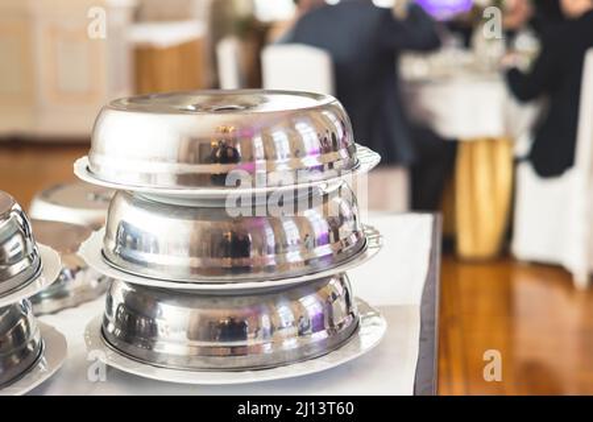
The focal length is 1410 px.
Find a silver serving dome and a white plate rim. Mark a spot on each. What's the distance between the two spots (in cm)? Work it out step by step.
Silver serving dome: at (222, 140), depth ~ 130.2 cm
White plate rim: at (290, 371), depth ~ 134.0 cm
Difference in the image plane ~ 22.6 cm
Depth difference = 134.0 - 130.2 = 3.8 cm
Total distance = sqrt(difference in the image plane**2 + depth difference**2) = sqrt(22.6**2 + 3.8**2) = 22.9 cm
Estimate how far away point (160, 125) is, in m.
1.31
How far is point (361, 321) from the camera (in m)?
1.47
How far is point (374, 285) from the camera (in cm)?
165.1
